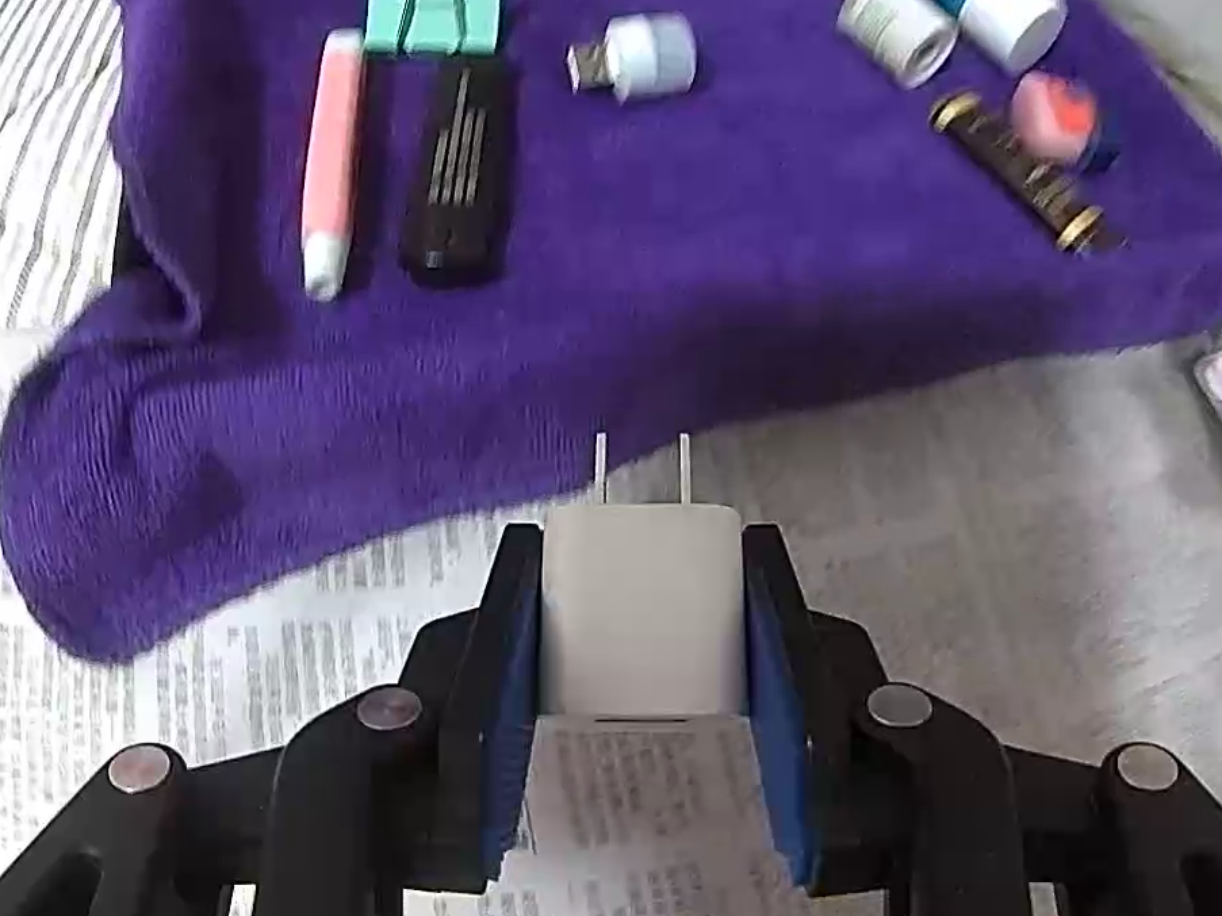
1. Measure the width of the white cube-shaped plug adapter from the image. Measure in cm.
2.5 centimeters
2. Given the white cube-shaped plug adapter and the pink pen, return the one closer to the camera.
the white cube-shaped plug adapter
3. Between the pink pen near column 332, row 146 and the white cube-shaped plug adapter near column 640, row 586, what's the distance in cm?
14.4 centimeters
